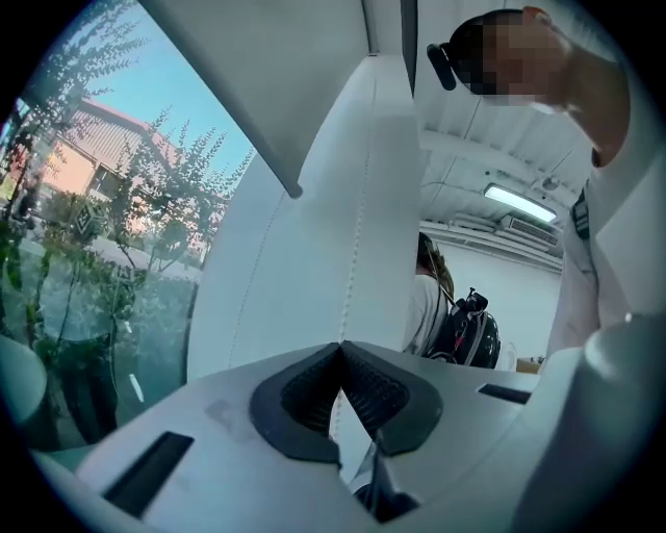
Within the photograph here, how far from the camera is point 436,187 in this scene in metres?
1.724

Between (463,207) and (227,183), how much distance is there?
12.193 feet

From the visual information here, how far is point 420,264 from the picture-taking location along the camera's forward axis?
629mm

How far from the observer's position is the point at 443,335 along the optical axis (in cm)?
45.9

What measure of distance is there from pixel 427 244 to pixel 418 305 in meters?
0.312

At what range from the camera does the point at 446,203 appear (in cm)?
191.1

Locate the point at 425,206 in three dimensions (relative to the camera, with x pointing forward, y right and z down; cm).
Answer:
(215.2, 140.0, -92.1)

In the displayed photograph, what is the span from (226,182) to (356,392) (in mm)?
3112

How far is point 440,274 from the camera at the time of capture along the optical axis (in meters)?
0.580

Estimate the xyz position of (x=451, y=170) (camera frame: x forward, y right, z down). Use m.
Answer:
(1.383, 1.329, -1.096)

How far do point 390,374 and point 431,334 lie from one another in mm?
560

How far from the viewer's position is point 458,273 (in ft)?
7.040

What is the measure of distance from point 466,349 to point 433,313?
167 mm

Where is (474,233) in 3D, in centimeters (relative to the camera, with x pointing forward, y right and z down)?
(187.1, 208.4, -48.5)

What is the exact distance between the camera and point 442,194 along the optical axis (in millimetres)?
1775

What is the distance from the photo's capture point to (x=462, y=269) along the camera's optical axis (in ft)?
7.026

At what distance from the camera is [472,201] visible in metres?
1.650
